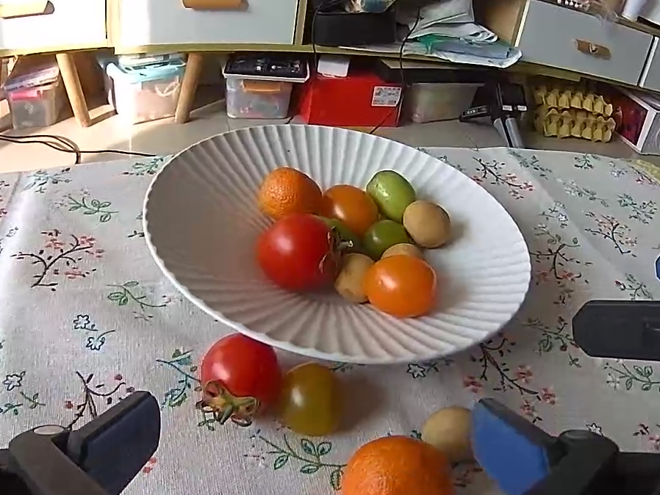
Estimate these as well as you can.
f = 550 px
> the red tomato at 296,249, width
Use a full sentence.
A gripper closing on the red tomato at 296,249 needs an opening of about 3.9 centimetres.
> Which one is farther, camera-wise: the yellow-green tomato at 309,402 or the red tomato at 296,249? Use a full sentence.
In this photo, of the yellow-green tomato at 309,402 and the red tomato at 296,249, the more distant one is the red tomato.
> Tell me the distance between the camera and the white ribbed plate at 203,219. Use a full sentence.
The depth of the white ribbed plate at 203,219 is 28.7 centimetres.
